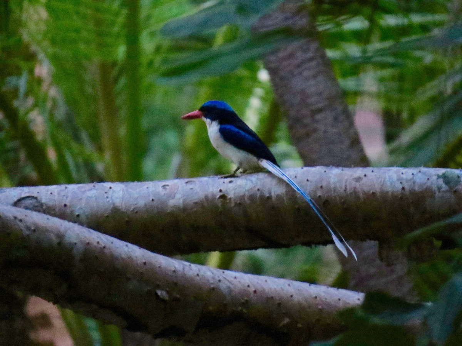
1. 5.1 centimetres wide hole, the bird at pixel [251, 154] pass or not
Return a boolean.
False
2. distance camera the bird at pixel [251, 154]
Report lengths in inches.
About 51.5 inches
